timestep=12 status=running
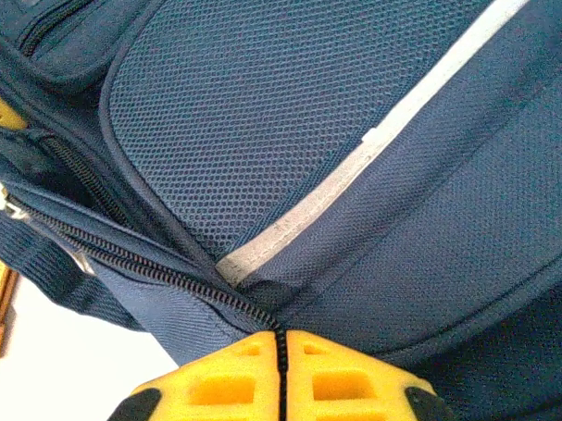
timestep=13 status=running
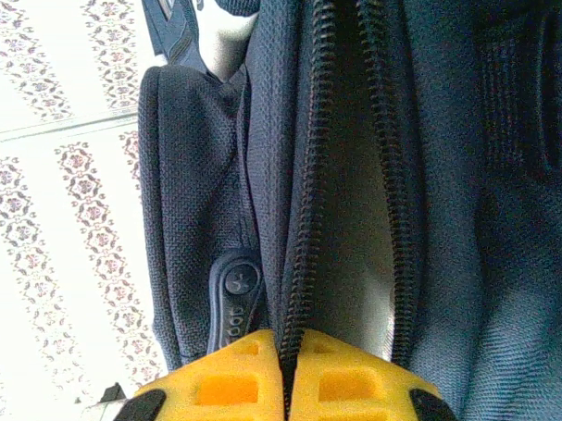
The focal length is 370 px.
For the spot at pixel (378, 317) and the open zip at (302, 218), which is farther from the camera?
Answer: The spot at pixel (378, 317)
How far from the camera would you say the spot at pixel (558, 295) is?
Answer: 95 millimeters
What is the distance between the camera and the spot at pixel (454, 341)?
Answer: 101 millimeters
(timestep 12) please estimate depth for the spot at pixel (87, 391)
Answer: 187 millimeters
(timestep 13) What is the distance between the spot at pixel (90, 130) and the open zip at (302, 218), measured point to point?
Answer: 834 millimeters
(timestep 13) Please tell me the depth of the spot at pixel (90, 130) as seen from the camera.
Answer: 783 millimeters
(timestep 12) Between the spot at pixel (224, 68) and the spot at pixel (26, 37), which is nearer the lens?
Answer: The spot at pixel (224, 68)
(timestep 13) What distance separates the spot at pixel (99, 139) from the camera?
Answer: 793 millimeters
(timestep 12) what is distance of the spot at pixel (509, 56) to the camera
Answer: 105 millimeters
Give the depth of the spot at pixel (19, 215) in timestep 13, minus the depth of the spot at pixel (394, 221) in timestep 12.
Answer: 613 millimeters
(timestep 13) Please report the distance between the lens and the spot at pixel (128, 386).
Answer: 741 millimeters
